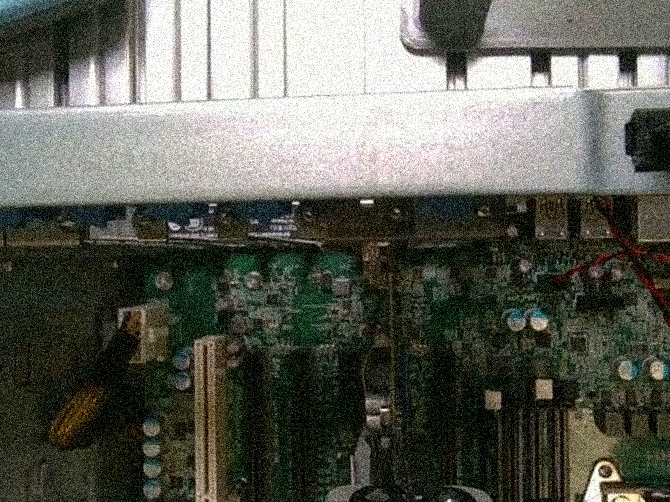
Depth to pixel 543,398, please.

20.8 centimeters

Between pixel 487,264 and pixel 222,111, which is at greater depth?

Pixel 487,264

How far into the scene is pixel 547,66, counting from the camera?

24.6 centimeters

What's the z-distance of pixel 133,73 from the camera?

27.1 centimeters

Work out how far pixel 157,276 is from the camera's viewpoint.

24.7 centimeters

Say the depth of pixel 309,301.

24.0 centimeters

